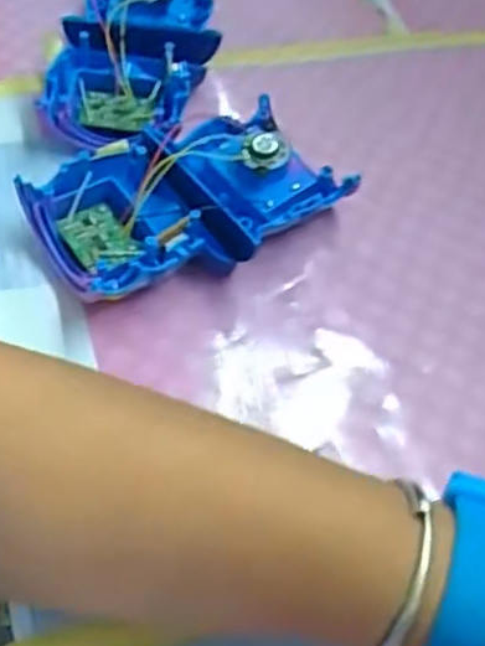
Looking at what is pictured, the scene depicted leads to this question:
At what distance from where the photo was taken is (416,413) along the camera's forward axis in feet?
1.33

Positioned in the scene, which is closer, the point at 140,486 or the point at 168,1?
the point at 140,486

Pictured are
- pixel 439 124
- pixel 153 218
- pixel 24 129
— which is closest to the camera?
pixel 153 218

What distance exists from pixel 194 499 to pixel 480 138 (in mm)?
348

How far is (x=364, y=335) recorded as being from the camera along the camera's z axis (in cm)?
42.7

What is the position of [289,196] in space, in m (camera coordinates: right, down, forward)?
(0.024, -0.066, 0.438)

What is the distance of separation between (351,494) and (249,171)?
0.692ft

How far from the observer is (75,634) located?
321 millimetres

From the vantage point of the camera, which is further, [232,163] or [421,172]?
[421,172]

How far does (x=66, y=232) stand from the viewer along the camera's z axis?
41.2 centimetres

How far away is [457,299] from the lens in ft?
1.46

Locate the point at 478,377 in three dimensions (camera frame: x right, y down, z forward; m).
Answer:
(0.114, 0.026, 0.421)

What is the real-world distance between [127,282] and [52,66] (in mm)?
155

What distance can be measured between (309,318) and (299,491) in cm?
16.5

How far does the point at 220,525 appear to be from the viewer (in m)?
0.27

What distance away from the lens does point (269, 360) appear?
411mm

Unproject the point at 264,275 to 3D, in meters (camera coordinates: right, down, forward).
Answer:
(0.011, -0.025, 0.443)

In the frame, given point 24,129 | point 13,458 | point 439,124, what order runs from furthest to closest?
1. point 439,124
2. point 24,129
3. point 13,458

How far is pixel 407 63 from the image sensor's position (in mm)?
556

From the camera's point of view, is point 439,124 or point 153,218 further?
point 439,124

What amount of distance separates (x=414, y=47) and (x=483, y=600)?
41.0 centimetres

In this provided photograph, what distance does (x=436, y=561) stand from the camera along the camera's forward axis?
0.880ft
